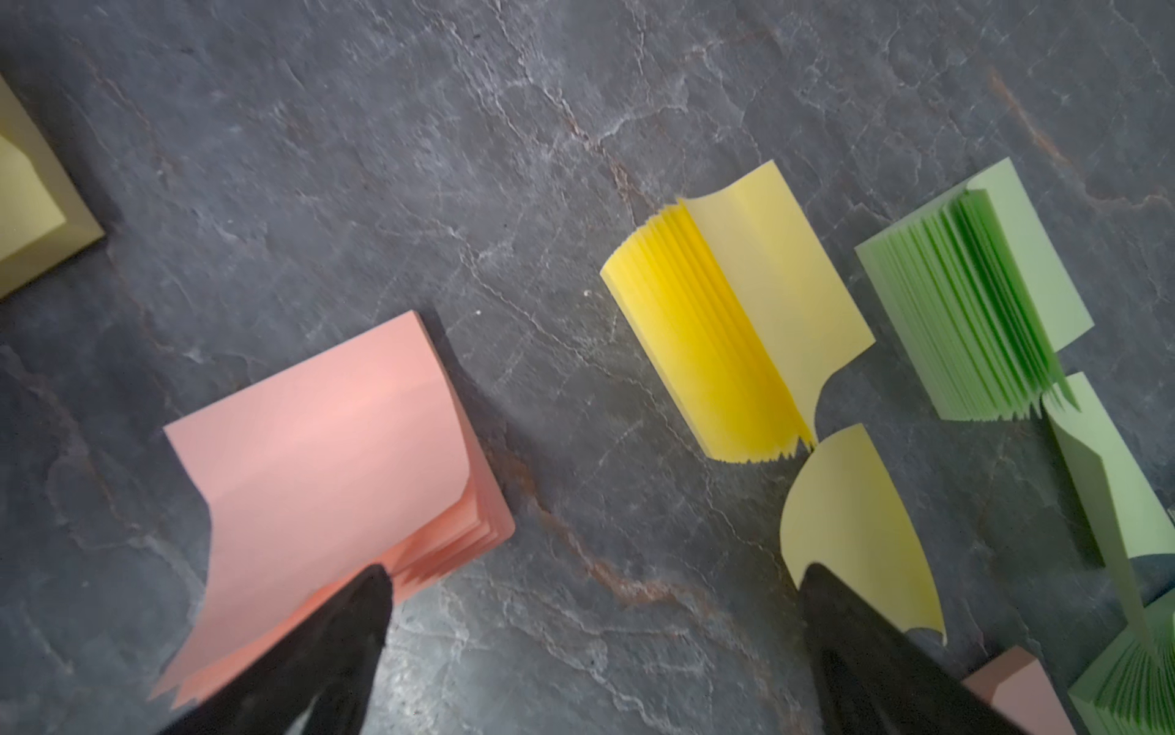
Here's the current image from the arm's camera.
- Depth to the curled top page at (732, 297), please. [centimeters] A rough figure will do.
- Roughly 12 cm from the viewpoint.
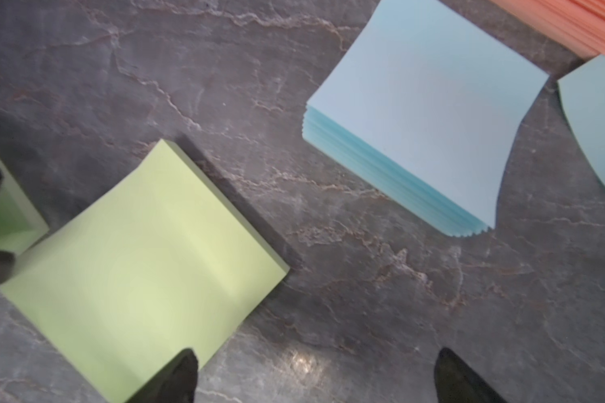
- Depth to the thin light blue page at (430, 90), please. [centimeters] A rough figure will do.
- Roughly 12 cm from the viewpoint.
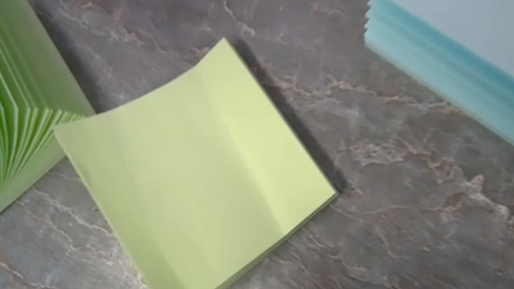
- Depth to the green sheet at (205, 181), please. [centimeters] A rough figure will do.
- Roughly 15 cm from the viewpoint.
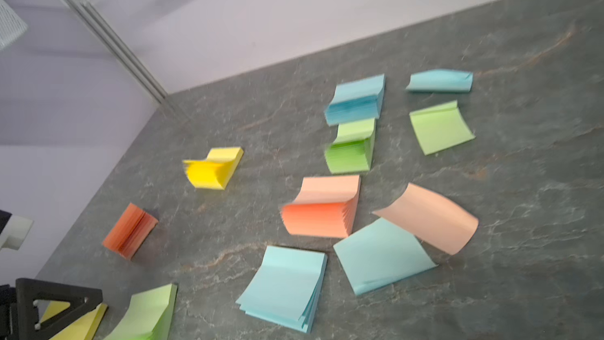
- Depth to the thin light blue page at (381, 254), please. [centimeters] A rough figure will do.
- Roughly 28 cm from the viewpoint.
